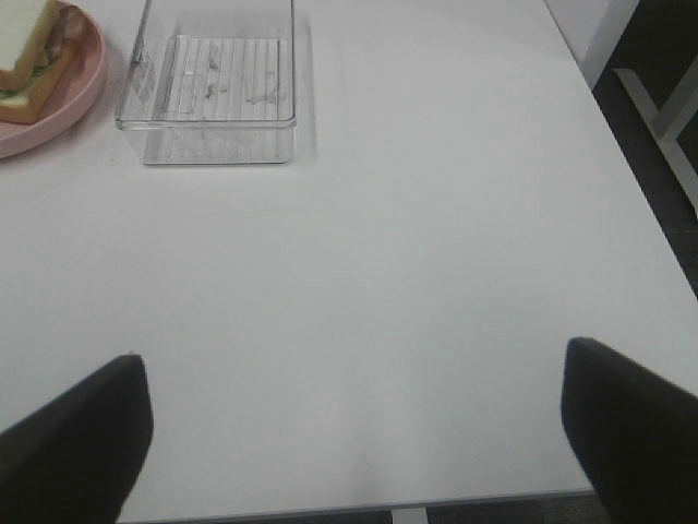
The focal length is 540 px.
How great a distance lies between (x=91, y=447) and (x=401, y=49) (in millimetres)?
509

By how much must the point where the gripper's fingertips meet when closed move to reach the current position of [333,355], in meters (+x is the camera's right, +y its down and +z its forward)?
(-0.010, 0.042, 0.230)

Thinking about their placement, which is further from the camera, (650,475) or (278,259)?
(278,259)

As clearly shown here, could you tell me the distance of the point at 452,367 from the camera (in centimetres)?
35.0

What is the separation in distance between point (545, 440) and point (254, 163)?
28.9 centimetres

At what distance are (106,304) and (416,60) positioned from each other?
0.356 m

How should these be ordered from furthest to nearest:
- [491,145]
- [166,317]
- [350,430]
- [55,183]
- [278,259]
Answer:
[491,145] > [55,183] > [278,259] > [166,317] > [350,430]

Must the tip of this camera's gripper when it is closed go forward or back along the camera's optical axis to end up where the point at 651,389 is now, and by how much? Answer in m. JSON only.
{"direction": "back", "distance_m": 0.027}

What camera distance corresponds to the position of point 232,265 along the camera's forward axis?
0.386 m

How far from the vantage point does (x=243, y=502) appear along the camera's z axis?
0.300m

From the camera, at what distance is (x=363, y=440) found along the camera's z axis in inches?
12.64

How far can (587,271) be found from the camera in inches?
15.67

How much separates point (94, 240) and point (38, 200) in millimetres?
61

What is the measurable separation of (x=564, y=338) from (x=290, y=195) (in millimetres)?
222

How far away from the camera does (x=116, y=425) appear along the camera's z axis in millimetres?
103

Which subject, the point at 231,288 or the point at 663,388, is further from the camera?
the point at 231,288

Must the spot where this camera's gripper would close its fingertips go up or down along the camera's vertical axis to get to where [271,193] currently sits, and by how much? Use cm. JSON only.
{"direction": "up", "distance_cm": 6.9}

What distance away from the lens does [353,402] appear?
0.334m

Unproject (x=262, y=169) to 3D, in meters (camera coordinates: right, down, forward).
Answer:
(-0.069, -0.058, 0.440)

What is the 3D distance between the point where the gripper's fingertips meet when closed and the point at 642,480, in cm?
5.7

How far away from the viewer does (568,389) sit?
0.118 m

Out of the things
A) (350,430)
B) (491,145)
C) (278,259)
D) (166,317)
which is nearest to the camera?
(350,430)

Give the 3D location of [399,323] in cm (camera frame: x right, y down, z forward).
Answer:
(3.4, 5.5, 36.6)

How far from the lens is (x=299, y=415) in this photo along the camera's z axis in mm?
328

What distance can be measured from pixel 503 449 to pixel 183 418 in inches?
7.42

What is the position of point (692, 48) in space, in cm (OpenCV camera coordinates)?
(112.1, -63.0, 179.5)
